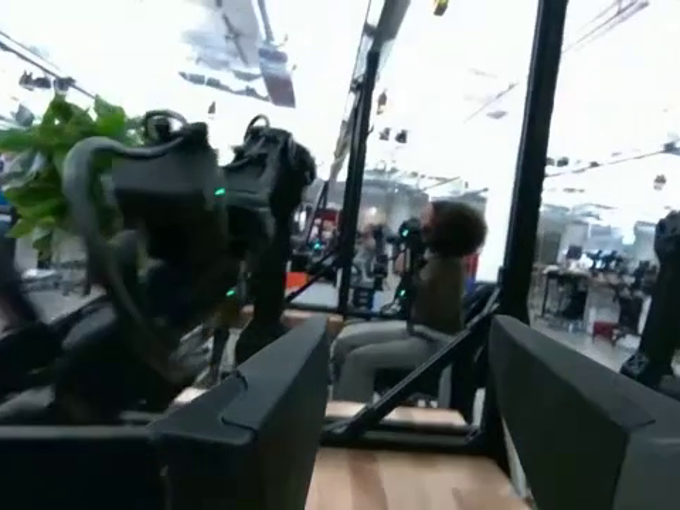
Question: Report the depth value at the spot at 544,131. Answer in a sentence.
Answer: The range from the camera to the spot at 544,131 is 687 mm.

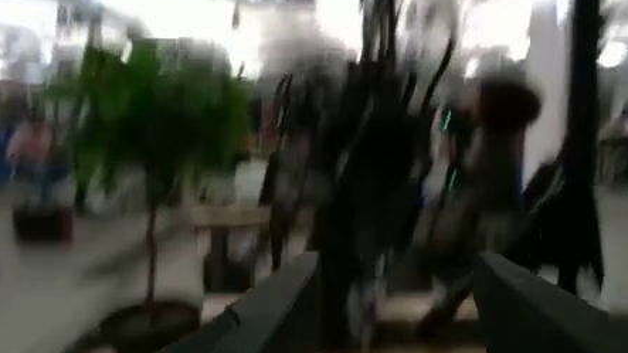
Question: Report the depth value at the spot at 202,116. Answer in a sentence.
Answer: The range from the camera to the spot at 202,116 is 530 mm.

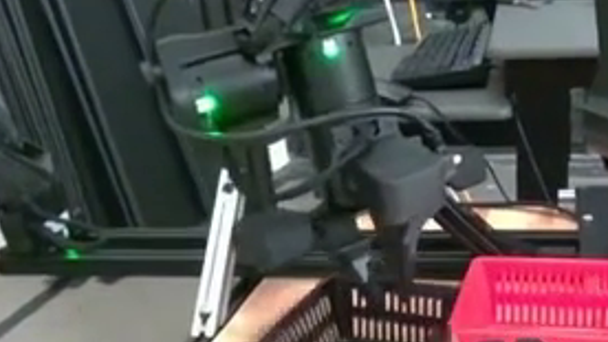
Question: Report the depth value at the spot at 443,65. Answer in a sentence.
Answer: The range from the camera to the spot at 443,65 is 1183 mm.

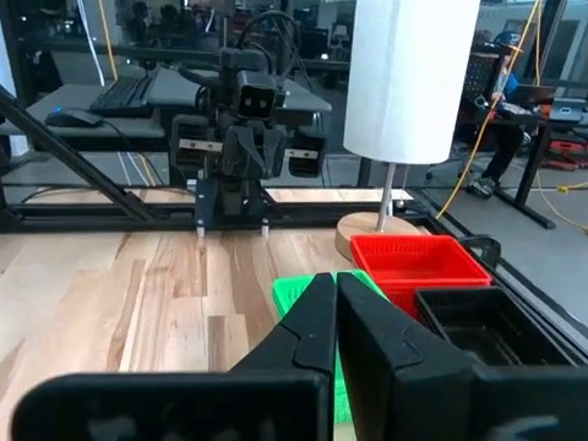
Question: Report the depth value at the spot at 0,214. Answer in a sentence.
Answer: The range from the camera to the spot at 0,214 is 600 mm.

